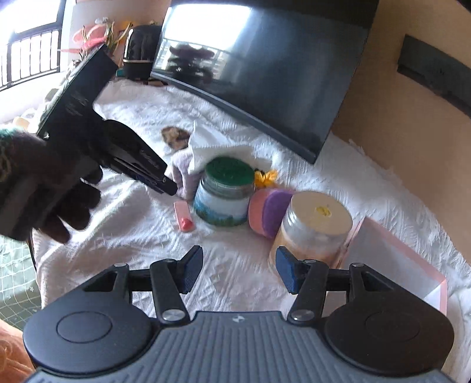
<question>Looking at the picture, is the dark monitor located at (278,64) down or up from the green-lidded jar? Just say which. Format: JSON</question>
<answer>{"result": "up"}</answer>
<question>Is the green-lidded jar less than 3 inches wide from edge to edge? Format: JSON</question>
<answer>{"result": true}</answer>
